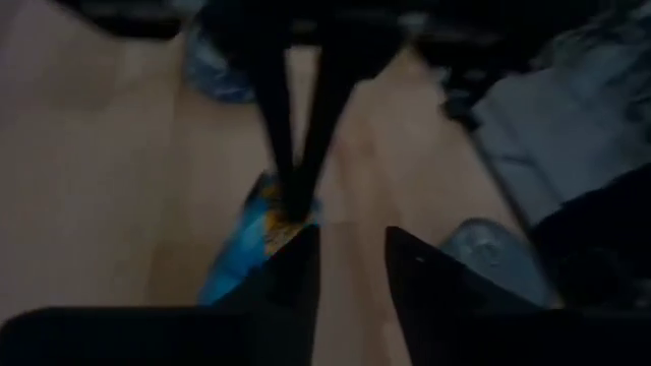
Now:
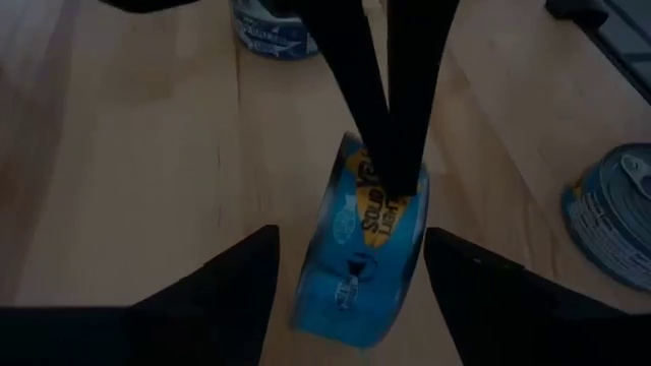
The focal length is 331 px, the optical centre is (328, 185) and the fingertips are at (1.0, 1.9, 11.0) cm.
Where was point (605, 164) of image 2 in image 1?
[461, 230]
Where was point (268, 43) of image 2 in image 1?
[210, 84]
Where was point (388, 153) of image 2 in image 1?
[292, 187]
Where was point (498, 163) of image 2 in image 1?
[389, 219]
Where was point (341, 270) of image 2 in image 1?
[241, 272]
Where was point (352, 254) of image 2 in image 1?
[253, 260]
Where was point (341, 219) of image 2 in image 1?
[249, 233]
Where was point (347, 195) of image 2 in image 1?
[258, 216]
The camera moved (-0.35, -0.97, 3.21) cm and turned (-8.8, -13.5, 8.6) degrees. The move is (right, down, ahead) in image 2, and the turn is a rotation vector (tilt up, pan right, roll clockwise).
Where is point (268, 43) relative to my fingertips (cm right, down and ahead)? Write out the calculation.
Same point in image 1: (210, 84)
Lens distortion: small
Without the rotation = (210, 84) rotated by (8.8, 13.5, -8.6) degrees = (271, 47)
Parallax in y = 47 − 43 = 4 px, too small to triangulate
Depth ≈ 24.6 cm
Right of the camera ≈ -4.5 cm
Down from the camera ≈ -10.7 cm
Offset = (right, down, depth) − fingertips = (-4.5, -10.7, 24.6) − (1.0, 1.9, 11.0) = (-5.5, -12.6, 13.6) cm
Between the fingers? no
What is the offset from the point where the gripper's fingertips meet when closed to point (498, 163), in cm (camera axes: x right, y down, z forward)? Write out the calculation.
Same point in image 1: (389, 219)
Lens distortion: small, but the shift is too small to rely on once the turn is undone
Depth ≈ 22.5 cm
Right of the camera ≈ 11.7 cm
Down from the camera ≈ -1.6 cm
Offset = (right, down, depth) − fingertips = (11.7, -1.6, 22.5) − (1.0, 1.9, 11.0) = (10.7, -3.5, 11.5) cm
Between the fingers? no
